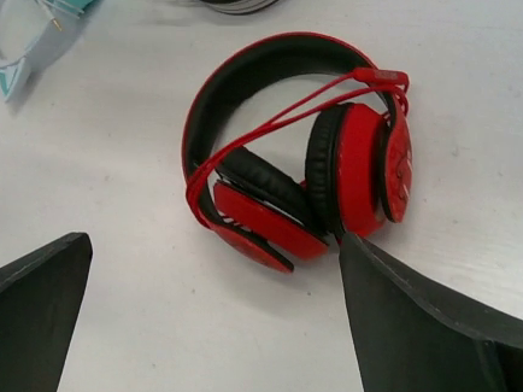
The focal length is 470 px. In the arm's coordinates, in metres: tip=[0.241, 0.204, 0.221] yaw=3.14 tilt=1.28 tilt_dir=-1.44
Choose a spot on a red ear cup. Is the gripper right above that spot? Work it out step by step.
Red ear cup: pixel (266, 222)
Spot straight below the gripper: (347, 313)
Offset right in the image ≈ -0.030 m
Offset up in the image ≈ 0.048 m
Image right, in the arm's axes = (cos(yaw), sin(yaw)) = (cos(3.14), sin(3.14)) = (-1.000, 0.002)
Image up, in the arm's axes = (-sin(yaw), cos(yaw)) = (-0.002, -1.000)
Move = offset right · image right + offset up · image up = -0.030 · (-1.000, 0.002) + 0.048 · (-0.002, -1.000) = (0.030, -0.048) m
Goal = tip + move = (0.241, 0.204) + (0.030, -0.048) = (0.271, 0.156) m
Distance to move = √(0.030² + (-0.048)²) = 0.057 m
Lined up (within 0.02 m)? 0.057 ≥ 0.02, so no
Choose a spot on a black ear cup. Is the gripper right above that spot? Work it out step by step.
Black ear cup: pixel (262, 180)
Spot straight below the gripper: (347, 313)
Offset right in the image ≈ -0.029 m
Offset up in the image ≈ 0.072 m
Image right, in the arm's axes = (cos(yaw), sin(yaw)) = (cos(3.14), sin(3.14)) = (-1.000, 0.002)
Image up, in the arm's axes = (-sin(yaw), cos(yaw)) = (-0.002, -1.000)
Move = offset right · image right + offset up · image up = -0.029 · (-1.000, 0.002) + 0.072 · (-0.002, -1.000) = (0.029, -0.072) m
Goal = tip + move = (0.241, 0.204) + (0.029, -0.072) = (0.270, 0.132) m
Distance to move = √(0.029² + (-0.072)²) = 0.078 m
Lined up (within 0.02 m)? 0.078 ≥ 0.02, so no
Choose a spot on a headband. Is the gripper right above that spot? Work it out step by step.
Headband: pixel (277, 58)
Spot straight below the gripper: (347, 313)
Offset right in the image ≈ -0.032 m
Offset up in the image ≈ 0.195 m
Image right, in the arm's axes = (cos(yaw), sin(yaw)) = (cos(3.14), sin(3.14)) = (-1.000, 0.002)
Image up, in the arm's axes = (-sin(yaw), cos(yaw)) = (-0.002, -1.000)
Move = offset right · image right + offset up · image up = -0.032 · (-1.000, 0.002) + 0.195 · (-0.002, -1.000) = (0.032, -0.195) m
Goal = tip + move = (0.241, 0.204) + (0.032, -0.195) = (0.273, 0.009) m
Distance to move = √(0.032² + (-0.195)²) = 0.198 m
Lined up (within 0.02 m)? 0.198 ≥ 0.02, so no
